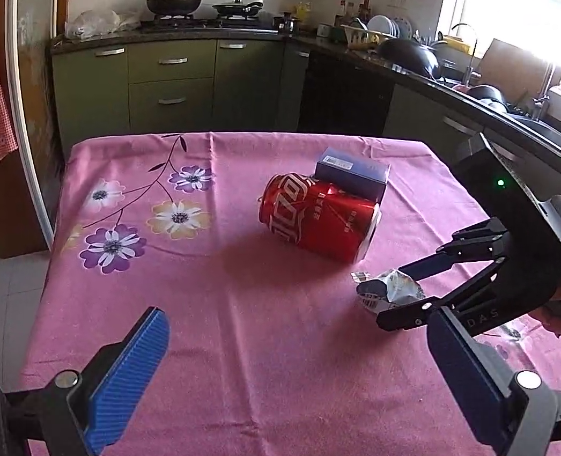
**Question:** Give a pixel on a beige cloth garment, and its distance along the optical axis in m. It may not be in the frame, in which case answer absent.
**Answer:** absent

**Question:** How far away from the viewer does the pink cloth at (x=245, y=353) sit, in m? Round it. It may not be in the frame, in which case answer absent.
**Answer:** approx. 0.25 m

